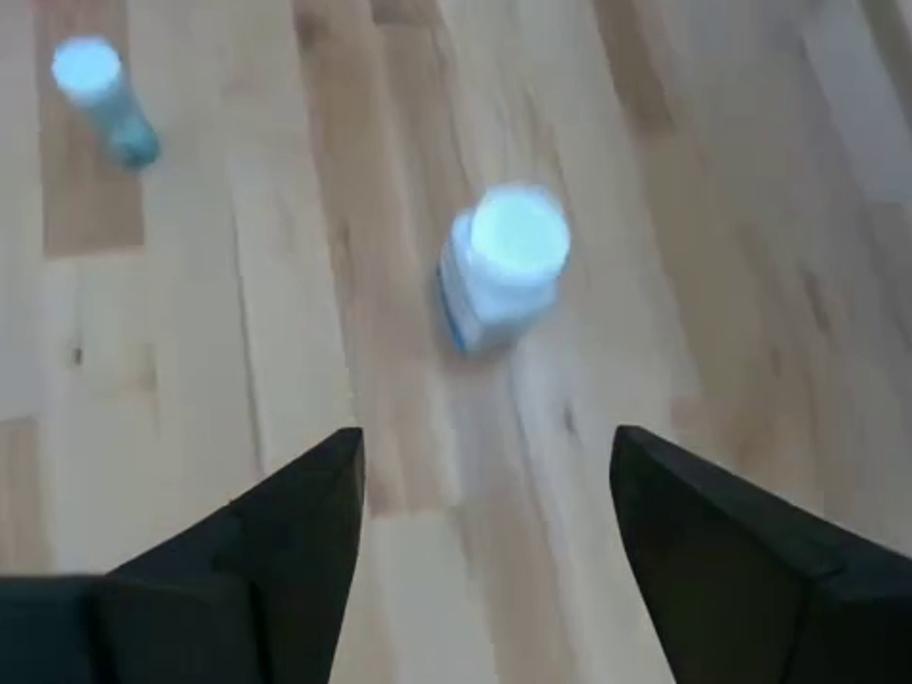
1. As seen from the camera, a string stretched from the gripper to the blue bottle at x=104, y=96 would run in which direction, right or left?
left
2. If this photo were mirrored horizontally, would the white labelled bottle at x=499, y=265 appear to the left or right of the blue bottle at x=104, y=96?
left
